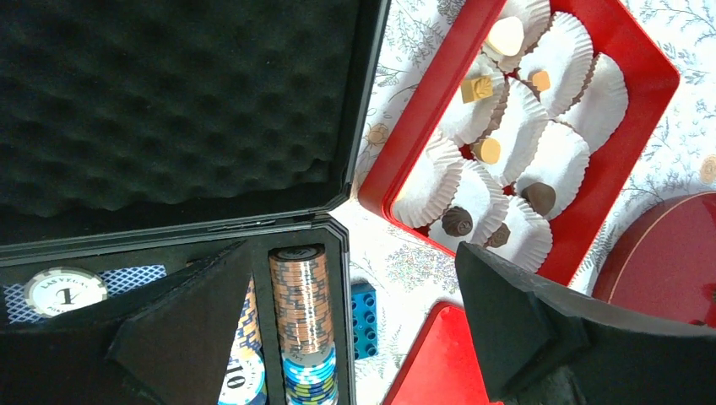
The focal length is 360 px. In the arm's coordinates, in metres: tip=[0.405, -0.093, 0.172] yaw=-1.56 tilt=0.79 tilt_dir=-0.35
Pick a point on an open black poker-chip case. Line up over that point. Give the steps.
Open black poker-chip case: pixel (169, 101)
Spot straight below the gripper: (305, 213)
Gap right in the picture: about -0.074 m
Gap up in the picture: about 0.065 m
Picture right, in the arm's axes = (cos(yaw), sin(yaw)) = (cos(-1.56), sin(-1.56)) = (0.011, -1.000)
Picture up, in the arm's axes = (-sin(yaw), cos(yaw)) = (1.000, 0.011)
Move = gap right * picture right + gap up * picture up = -0.074 * (0.011, -1.000) + 0.065 * (1.000, 0.011) = (0.064, 0.075) m
Target = tip + move = (0.405, -0.093) + (0.064, 0.075) = (0.469, -0.018) m
Distance to move = sqrt(0.064^2 + 0.075^2) = 0.099 m
Lined up before the move (within 0.02 m)? 0.099 >= 0.02, so no
